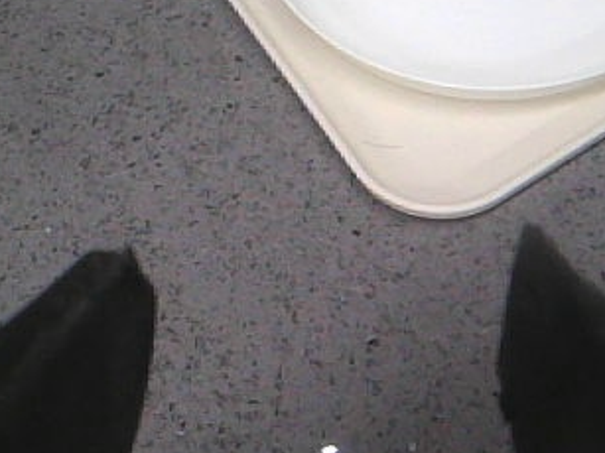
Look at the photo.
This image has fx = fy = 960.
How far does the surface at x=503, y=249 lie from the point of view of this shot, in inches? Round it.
12 inches
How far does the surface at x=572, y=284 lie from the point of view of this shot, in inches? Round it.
4 inches
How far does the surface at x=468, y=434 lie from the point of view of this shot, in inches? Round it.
11 inches
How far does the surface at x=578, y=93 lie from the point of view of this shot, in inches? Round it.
13 inches
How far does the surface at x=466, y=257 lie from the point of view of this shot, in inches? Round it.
12 inches
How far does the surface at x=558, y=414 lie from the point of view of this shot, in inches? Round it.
4 inches
